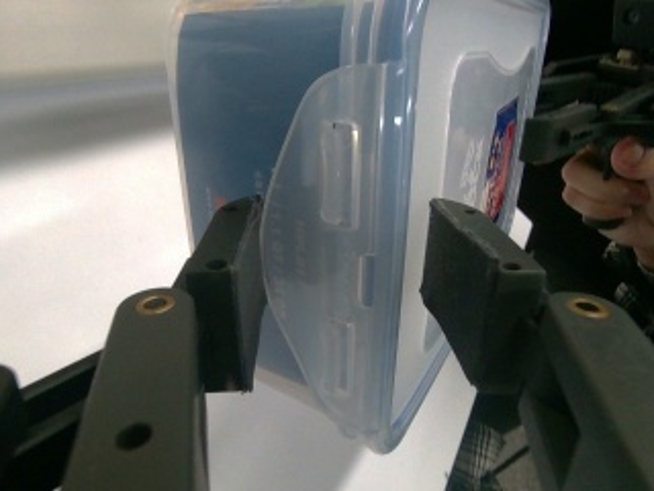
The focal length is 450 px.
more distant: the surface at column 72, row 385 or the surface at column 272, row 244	The surface at column 272, row 244.
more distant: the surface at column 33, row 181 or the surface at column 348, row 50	The surface at column 33, row 181.
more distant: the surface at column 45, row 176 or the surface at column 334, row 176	The surface at column 45, row 176.
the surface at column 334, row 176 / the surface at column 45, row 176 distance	16.6 centimetres.
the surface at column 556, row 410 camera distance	7.5 centimetres.
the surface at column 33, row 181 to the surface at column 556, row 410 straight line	22.2 centimetres.
